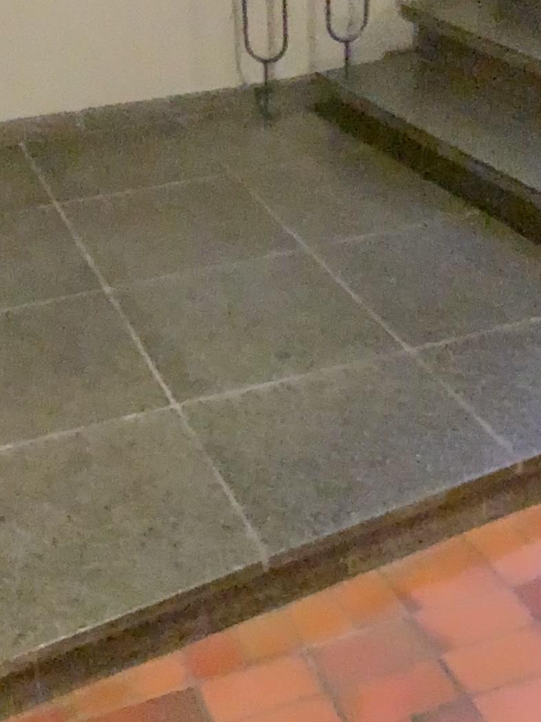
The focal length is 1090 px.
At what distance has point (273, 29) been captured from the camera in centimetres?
382

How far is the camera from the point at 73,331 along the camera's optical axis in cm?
259

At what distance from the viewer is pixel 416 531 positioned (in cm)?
206

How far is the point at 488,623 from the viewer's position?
1943 millimetres

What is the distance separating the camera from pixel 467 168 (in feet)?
9.79

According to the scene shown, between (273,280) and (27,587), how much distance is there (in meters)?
1.18

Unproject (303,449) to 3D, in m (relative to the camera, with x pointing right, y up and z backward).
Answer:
(0.07, -0.17, -2.14)

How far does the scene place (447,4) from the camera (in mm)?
3607

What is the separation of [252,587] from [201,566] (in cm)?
11

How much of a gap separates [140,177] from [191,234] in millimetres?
456

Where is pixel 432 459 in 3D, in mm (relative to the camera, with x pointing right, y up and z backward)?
(310, -190, -2105)

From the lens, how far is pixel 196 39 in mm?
3760

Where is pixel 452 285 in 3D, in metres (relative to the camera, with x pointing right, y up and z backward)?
(0.45, 0.18, -2.71)

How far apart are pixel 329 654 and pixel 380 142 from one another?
198 centimetres

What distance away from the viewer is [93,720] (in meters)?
1.77

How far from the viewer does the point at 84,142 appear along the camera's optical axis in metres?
3.64
